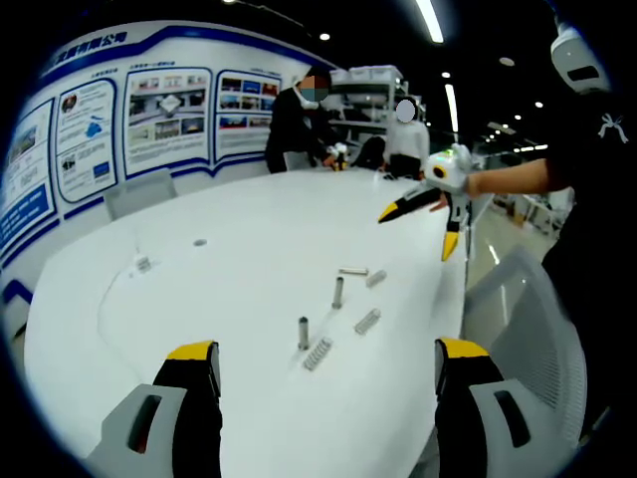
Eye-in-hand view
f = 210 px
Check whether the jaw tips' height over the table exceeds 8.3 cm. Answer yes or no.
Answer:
yes
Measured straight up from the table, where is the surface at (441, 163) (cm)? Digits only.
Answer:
24.3
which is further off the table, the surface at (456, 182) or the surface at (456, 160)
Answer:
surface at (456, 160)
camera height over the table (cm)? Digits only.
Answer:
25.4
